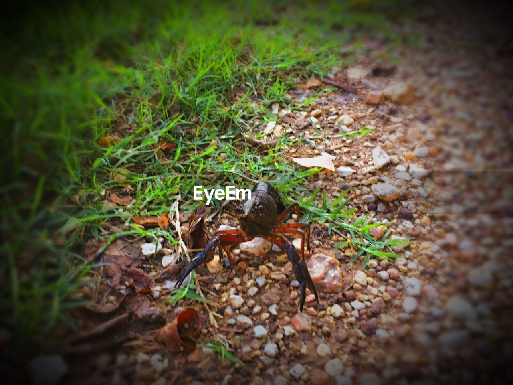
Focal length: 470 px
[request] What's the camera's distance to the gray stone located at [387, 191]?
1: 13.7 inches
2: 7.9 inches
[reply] 1
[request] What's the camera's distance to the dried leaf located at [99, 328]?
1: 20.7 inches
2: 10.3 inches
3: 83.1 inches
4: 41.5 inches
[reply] 2
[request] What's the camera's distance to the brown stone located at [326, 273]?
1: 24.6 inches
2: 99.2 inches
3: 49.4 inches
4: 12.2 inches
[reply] 4
